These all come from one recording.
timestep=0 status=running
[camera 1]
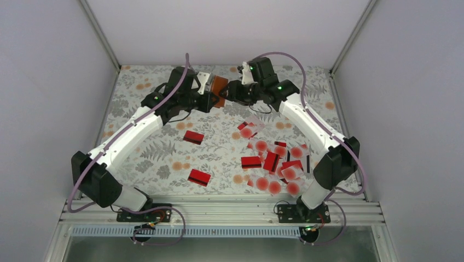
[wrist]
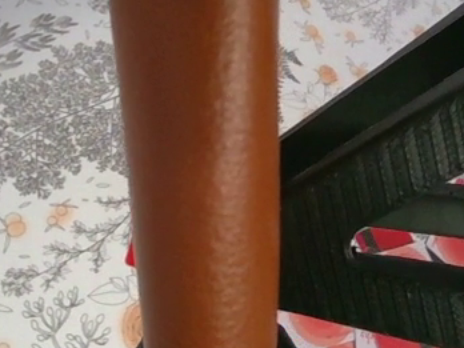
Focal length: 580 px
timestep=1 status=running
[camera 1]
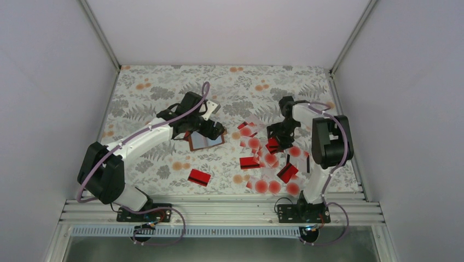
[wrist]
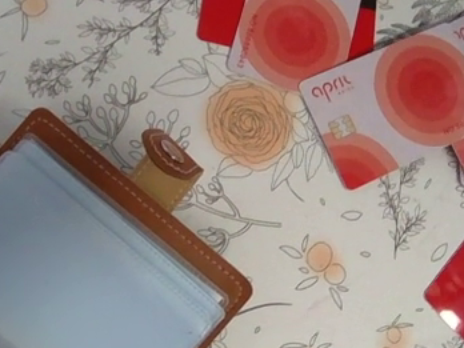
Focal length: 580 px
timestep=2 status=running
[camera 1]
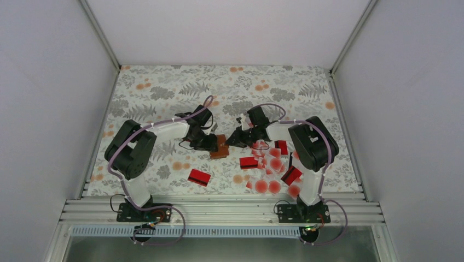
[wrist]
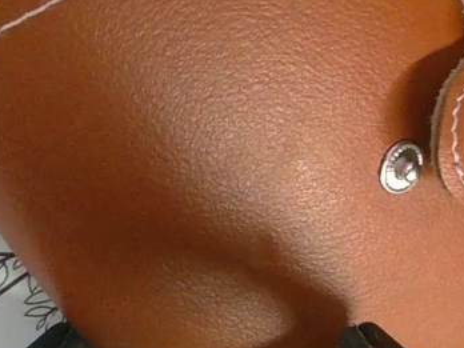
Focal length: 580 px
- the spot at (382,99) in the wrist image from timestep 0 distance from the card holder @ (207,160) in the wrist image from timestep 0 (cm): 9.0
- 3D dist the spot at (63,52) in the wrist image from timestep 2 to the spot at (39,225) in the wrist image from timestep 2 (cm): 2.3
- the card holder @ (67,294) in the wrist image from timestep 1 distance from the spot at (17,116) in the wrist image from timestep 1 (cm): 7.5
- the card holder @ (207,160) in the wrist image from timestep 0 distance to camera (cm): 4.3
